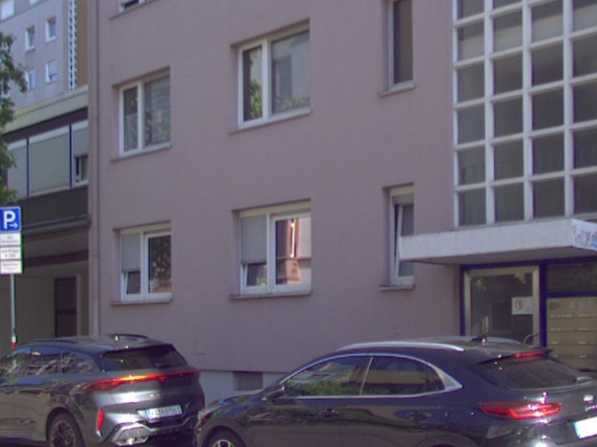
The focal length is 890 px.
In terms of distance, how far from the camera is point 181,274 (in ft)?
52.2

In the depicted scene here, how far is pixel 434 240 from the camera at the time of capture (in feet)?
36.3

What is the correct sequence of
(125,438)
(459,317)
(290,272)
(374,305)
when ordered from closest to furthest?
(125,438), (459,317), (374,305), (290,272)

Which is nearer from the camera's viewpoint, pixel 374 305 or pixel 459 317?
pixel 459 317

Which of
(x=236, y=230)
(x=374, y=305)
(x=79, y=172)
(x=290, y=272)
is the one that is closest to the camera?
(x=374, y=305)

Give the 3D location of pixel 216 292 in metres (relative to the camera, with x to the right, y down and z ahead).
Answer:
(-1.41, 1.16, 15.23)

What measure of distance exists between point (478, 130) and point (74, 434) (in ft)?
22.6

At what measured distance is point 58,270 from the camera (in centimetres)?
2361

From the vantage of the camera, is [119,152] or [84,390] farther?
[119,152]

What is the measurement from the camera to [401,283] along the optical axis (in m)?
12.9

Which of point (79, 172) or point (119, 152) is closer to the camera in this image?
point (119, 152)

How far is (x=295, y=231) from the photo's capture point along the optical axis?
17.2m

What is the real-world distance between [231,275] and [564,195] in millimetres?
5622

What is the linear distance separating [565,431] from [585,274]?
6127 millimetres

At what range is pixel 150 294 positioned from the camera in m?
16.8

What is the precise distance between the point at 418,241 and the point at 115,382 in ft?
13.4

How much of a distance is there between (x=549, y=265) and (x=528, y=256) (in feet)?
1.73

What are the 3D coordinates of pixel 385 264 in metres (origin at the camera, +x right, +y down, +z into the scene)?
(1.24, 0.58, 12.92)

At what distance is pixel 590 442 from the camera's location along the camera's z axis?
6906 mm

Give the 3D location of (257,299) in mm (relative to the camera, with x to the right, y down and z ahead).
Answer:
(-674, 1221, 14524)

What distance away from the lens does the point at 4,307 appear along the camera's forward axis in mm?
26025

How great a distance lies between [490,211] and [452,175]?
1.02 metres

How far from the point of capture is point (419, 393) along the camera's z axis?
721 cm
